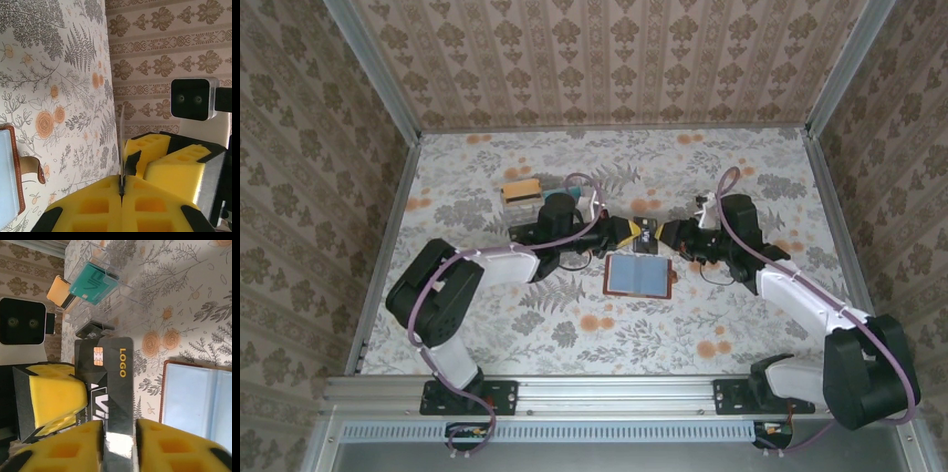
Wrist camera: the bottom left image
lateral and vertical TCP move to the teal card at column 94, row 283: 3.6 cm left, 4.9 cm up
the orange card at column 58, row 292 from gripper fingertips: 35.0 cm
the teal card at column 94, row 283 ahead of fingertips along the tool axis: 25.4 cm
